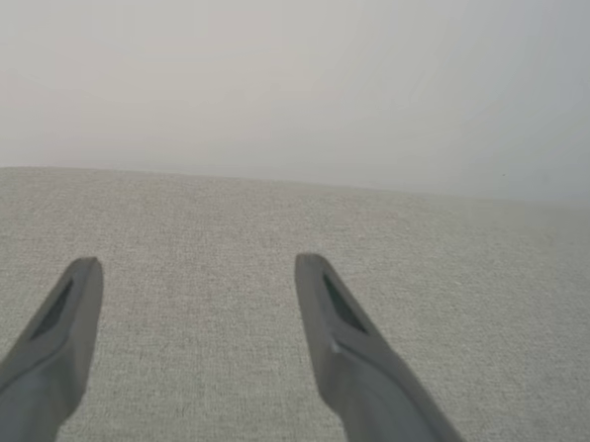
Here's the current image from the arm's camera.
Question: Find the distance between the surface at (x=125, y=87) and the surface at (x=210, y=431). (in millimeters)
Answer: 499 mm

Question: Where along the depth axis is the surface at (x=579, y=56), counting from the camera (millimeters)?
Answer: 695 mm

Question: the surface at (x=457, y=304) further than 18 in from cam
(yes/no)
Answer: no

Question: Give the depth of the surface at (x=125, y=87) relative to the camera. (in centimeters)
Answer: 60.5 cm

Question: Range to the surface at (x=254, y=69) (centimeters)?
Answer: 62.5 cm

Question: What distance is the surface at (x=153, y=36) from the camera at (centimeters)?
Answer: 58.3 cm

